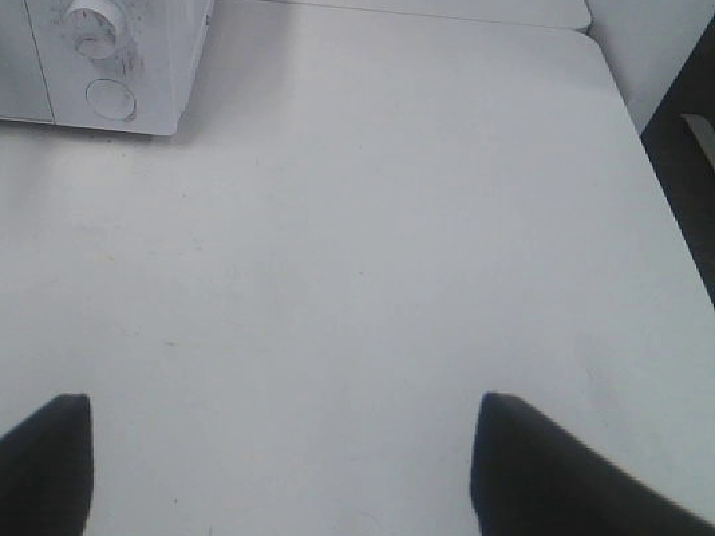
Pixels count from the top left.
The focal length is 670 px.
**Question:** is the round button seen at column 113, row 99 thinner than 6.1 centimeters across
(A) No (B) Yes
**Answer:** B

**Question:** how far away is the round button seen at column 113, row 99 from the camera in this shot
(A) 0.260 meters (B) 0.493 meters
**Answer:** B

